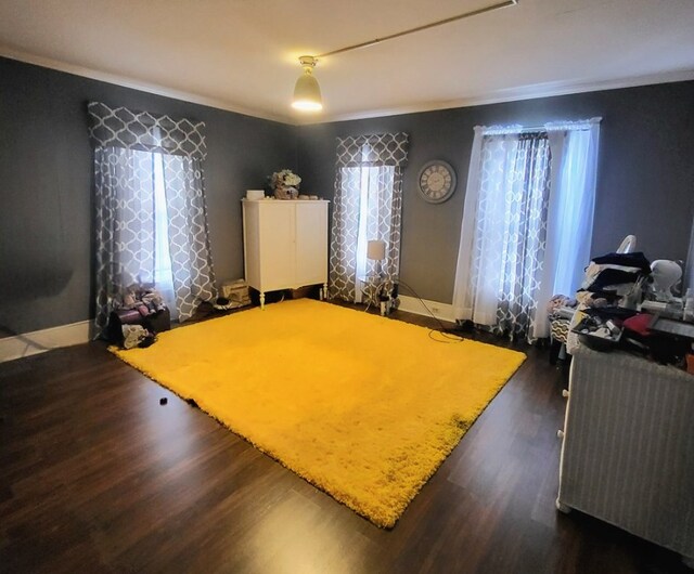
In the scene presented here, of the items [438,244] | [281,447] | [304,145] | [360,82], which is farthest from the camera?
[304,145]

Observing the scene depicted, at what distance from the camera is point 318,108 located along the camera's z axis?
9.30ft

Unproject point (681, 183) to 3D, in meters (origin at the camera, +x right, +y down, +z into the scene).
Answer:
(2.70, -0.83, 2.98)

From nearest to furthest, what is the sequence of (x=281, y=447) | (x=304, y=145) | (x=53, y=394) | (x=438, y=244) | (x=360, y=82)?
(x=281, y=447) → (x=53, y=394) → (x=360, y=82) → (x=438, y=244) → (x=304, y=145)

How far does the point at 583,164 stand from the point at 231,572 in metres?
3.87

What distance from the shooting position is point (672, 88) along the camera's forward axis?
9.69 ft

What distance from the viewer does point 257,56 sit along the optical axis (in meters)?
2.77

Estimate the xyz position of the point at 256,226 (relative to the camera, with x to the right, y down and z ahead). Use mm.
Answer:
(-1107, -736, 4520)

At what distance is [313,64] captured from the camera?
112 inches

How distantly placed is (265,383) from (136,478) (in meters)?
1.06

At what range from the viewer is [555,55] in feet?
8.64

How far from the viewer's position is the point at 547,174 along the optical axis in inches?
138

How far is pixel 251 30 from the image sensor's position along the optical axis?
233cm

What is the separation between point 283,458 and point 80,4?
109 inches

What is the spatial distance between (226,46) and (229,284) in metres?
2.80

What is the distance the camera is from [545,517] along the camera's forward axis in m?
1.69

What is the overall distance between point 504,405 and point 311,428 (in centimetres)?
137

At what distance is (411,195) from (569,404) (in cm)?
332

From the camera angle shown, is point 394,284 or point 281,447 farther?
point 394,284

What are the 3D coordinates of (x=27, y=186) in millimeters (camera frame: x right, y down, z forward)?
(-2690, -845, 3113)

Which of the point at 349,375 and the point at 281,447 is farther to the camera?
the point at 349,375

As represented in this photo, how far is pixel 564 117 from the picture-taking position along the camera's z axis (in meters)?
3.42

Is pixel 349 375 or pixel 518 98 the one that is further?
pixel 518 98
